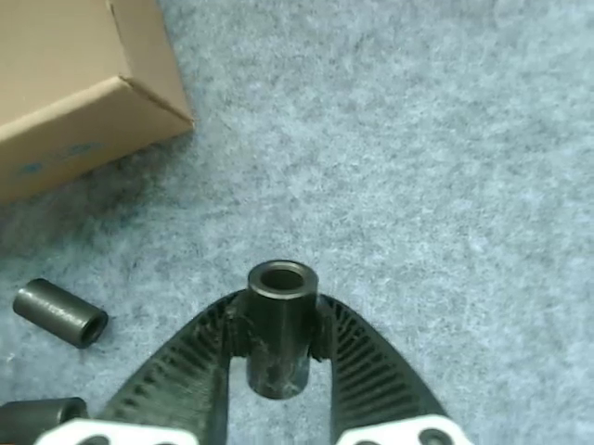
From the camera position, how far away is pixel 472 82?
163 mm

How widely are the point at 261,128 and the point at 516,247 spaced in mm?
112

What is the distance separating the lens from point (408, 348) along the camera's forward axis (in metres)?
0.164

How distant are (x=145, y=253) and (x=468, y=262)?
13.5 cm

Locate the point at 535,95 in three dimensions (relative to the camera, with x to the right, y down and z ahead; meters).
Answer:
(0.086, -0.049, 0.160)

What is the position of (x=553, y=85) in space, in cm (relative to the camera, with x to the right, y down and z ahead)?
(9.3, -5.2, 15.9)

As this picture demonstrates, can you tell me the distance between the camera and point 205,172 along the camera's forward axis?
0.180 meters

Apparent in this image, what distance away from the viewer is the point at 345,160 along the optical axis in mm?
170

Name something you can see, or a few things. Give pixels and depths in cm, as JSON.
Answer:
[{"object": "held sleeve", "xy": [282, 282], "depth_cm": 12.0}]

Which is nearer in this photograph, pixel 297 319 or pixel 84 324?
pixel 297 319

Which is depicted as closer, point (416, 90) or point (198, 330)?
point (198, 330)

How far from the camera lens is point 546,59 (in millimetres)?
159

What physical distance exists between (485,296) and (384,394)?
90 mm

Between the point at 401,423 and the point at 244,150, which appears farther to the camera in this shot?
the point at 244,150

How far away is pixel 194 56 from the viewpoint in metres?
0.183

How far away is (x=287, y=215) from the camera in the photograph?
173 millimetres

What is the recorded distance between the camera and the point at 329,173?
0.562ft

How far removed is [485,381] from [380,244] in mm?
65
